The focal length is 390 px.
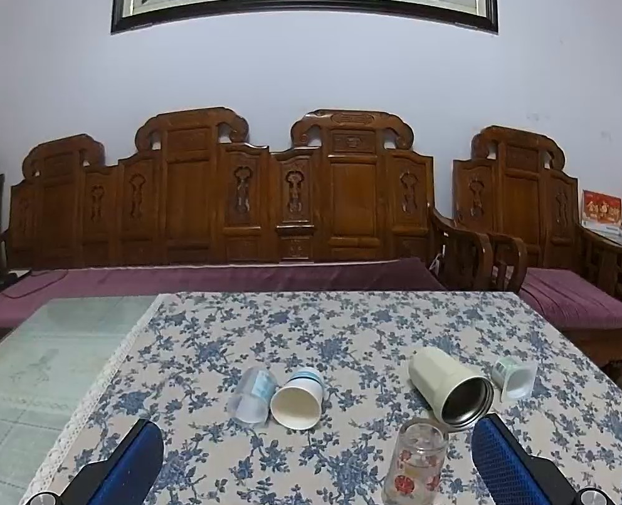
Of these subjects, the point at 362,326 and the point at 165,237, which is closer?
the point at 362,326

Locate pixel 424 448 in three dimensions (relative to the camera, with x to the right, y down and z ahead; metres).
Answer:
(0.114, 0.191, 0.334)

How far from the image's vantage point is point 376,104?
1.602 metres

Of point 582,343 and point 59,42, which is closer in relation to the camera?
point 582,343

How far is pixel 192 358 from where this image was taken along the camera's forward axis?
2.207 ft

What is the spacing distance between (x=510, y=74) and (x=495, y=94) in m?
0.152

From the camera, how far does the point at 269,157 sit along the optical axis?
1.615 meters

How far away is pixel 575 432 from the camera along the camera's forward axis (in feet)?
1.467

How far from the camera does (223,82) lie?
1.573 m

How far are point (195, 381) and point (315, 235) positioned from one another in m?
1.081

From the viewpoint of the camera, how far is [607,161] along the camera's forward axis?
1.580m

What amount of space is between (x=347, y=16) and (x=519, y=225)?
1235mm

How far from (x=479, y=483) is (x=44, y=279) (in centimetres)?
178.3

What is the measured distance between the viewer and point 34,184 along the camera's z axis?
1592 mm

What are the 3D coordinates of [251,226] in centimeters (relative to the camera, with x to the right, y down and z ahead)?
(-25.2, -11.3, 162.2)

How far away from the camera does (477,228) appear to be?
163.2cm

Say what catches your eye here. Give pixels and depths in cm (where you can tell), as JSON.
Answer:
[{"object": "cream steel-lined tumbler", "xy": [451, 392]}, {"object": "clear plastic cup", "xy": [252, 401]}, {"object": "white paper cup", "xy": [298, 403], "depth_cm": 49.3}, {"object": "small white cup", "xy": [515, 376], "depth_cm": 53.7}]

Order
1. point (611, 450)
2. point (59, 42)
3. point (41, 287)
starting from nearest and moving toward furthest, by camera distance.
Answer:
point (611, 450), point (41, 287), point (59, 42)
